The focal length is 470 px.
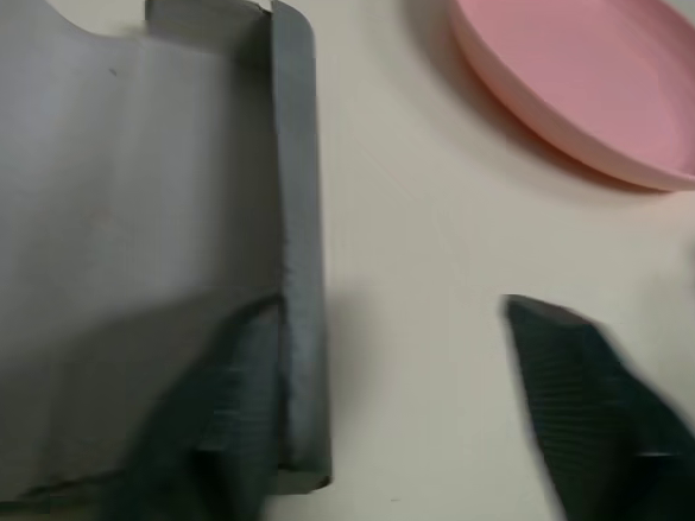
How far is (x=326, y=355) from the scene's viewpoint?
3.97 inches

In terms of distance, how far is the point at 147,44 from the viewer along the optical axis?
167mm

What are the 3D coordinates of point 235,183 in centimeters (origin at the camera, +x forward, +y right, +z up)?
(14.8, -3.5, 2.4)

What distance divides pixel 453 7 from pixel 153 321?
0.647 ft

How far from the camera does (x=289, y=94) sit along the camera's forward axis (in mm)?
135

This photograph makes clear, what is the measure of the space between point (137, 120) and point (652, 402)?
0.15m

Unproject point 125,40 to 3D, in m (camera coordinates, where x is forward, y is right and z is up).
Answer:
(0.164, -0.077, 0.076)

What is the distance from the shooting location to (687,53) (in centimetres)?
29.7

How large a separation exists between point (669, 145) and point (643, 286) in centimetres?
10.4

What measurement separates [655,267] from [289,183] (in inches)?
6.66

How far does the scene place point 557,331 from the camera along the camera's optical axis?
8.1 centimetres

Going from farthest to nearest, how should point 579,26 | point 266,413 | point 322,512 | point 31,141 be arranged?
point 579,26 → point 31,141 → point 322,512 → point 266,413

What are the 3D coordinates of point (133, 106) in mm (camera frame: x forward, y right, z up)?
(151, -68, 49)

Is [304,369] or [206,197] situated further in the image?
[206,197]

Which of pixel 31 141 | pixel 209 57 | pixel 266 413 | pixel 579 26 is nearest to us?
pixel 266 413

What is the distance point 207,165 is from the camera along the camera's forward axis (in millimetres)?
149

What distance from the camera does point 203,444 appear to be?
6.0cm

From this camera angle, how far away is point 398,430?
124mm

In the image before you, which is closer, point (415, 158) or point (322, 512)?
point (322, 512)

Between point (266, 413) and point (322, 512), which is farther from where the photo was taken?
point (322, 512)

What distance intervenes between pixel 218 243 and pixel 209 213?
1.1cm

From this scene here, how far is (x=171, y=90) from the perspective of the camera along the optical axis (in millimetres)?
160

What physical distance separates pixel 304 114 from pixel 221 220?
3.9 centimetres
